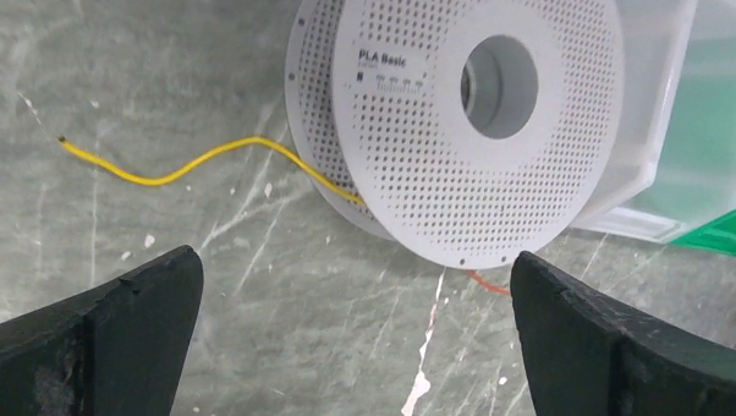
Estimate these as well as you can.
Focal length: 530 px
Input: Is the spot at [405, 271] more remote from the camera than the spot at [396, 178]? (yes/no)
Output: yes
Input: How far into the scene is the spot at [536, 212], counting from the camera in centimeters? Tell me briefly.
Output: Somewhere near 30.8 centimetres.
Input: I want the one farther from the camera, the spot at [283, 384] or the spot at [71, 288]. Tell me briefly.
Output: The spot at [283, 384] is the more distant one.
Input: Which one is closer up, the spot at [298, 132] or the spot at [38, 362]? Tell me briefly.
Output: The spot at [38, 362] is the nearer one.
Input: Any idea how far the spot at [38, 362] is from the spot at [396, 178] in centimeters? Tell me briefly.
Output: About 19.4 centimetres apart.
